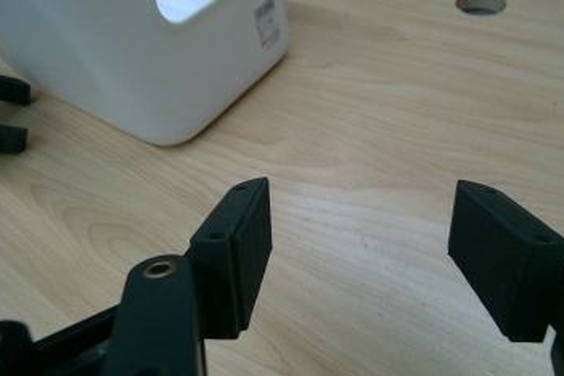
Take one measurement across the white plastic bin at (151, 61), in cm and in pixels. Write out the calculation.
Physical size ≈ 22.9 cm
Opposite edges: (18, 72), (265, 72)
Size in pixels = 265 - 18 = 247 px
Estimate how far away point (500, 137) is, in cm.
24.9
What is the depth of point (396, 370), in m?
0.17
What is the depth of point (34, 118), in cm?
31.6
